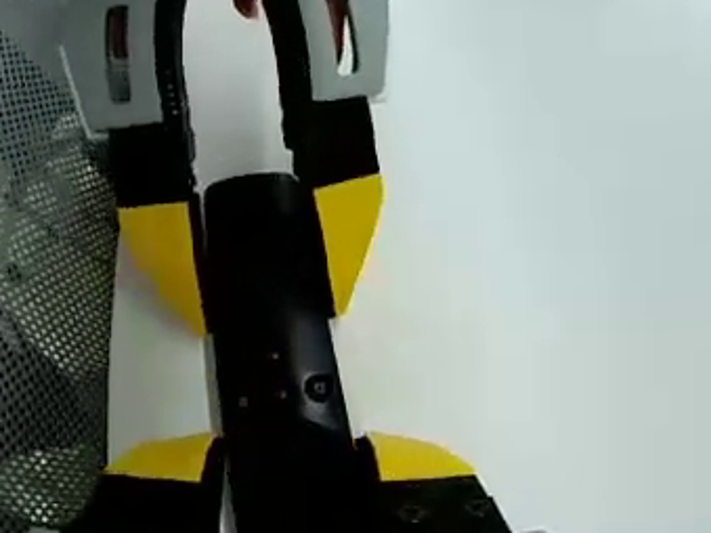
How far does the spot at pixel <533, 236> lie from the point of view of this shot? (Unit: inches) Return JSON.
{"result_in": 7.1}

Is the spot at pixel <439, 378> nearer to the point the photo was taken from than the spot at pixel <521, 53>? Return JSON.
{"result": true}

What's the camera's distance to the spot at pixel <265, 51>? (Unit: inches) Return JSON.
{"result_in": 9.2}

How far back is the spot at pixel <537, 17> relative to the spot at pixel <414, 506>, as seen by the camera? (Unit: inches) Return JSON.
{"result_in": 7.5}

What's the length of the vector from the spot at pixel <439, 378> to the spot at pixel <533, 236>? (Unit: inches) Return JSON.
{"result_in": 3.0}

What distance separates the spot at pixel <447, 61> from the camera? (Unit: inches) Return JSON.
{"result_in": 9.2}

